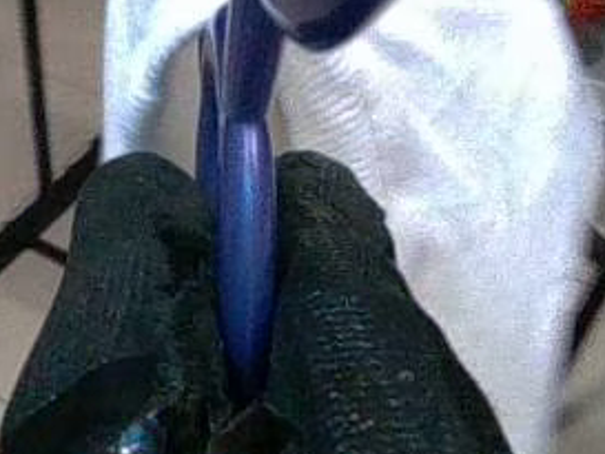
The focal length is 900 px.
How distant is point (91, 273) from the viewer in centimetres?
7.1

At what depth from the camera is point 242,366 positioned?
74mm

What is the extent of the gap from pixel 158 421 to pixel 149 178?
1.08 inches

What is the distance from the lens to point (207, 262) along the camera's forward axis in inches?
2.99

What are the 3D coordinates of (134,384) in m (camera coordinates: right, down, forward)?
(-0.012, 0.011, 0.061)

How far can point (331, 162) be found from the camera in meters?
0.095

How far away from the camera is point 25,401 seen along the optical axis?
0.064 m

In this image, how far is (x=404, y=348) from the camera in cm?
6.8

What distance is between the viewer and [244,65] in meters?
0.079

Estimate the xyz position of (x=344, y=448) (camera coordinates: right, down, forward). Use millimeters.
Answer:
(2, 14, 60)

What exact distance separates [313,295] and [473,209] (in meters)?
0.097

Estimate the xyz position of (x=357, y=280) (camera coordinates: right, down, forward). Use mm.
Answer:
(4, 4, 74)

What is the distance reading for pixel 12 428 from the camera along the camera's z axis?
0.207ft

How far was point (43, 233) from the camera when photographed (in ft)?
3.653
